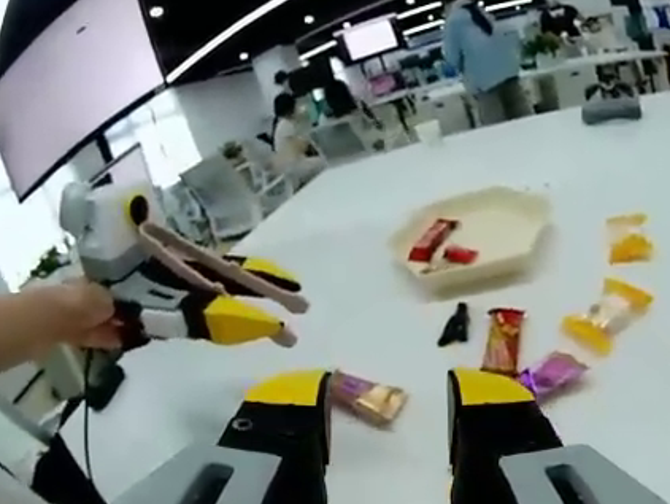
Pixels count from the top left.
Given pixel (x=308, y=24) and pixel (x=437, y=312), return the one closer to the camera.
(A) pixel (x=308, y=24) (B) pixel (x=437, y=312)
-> B
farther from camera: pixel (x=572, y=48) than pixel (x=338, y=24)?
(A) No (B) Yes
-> A
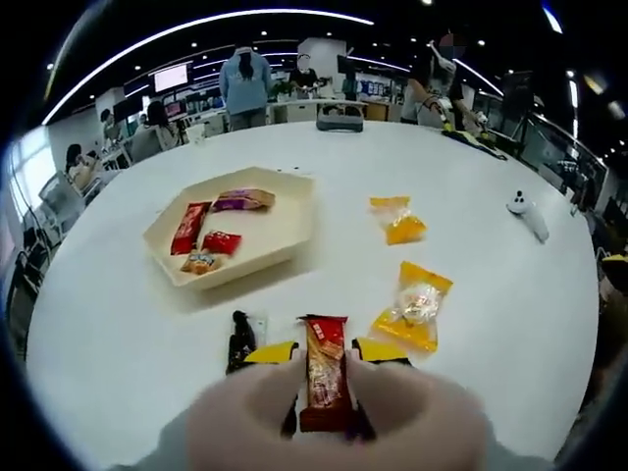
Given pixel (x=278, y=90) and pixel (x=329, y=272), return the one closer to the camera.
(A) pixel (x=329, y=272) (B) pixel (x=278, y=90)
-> A
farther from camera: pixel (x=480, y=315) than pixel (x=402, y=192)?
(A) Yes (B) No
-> B
